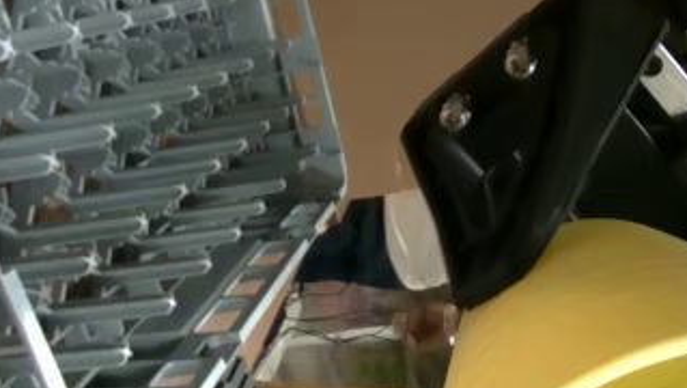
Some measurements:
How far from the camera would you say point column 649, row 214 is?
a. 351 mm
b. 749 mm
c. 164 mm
c
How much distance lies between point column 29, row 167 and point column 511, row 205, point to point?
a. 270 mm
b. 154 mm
a
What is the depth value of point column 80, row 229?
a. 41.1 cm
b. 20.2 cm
a
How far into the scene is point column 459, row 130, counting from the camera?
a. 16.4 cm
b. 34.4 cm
a
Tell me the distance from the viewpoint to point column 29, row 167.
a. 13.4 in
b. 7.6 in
a
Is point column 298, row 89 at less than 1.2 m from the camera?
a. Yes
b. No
a
